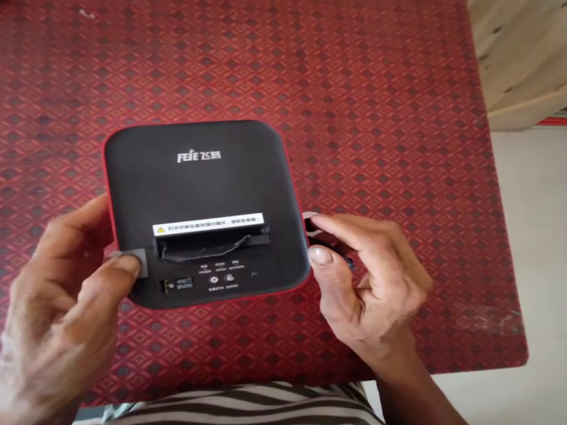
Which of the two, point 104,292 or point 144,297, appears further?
point 144,297

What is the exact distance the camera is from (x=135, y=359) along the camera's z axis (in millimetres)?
230

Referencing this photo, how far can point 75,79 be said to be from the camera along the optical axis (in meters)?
0.272

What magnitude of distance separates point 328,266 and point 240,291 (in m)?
0.059

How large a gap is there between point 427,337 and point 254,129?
0.327 metres

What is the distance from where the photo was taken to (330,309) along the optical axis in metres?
0.178

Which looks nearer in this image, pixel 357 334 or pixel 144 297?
pixel 144 297

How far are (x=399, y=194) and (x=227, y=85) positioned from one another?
25.2 centimetres

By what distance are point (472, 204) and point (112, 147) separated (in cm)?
37.6

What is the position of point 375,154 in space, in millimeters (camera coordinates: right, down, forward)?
(104, -87, 330)

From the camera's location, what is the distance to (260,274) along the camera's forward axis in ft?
0.573

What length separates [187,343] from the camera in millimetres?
242

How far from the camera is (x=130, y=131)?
175 millimetres

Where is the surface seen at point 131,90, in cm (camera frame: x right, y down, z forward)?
(-16.2, -17.0, 28.4)

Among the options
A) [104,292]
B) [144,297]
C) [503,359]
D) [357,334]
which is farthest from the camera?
[503,359]

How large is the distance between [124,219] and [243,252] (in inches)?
3.16

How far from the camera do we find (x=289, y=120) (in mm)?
314

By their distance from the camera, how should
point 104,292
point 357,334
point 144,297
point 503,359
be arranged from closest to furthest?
point 104,292 < point 144,297 < point 357,334 < point 503,359

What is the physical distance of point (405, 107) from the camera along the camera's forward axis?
0.351 meters

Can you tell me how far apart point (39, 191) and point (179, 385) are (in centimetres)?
27.7

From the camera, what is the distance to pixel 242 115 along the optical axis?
0.303 meters

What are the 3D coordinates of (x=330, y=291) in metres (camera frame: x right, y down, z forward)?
(0.029, 0.067, 0.173)
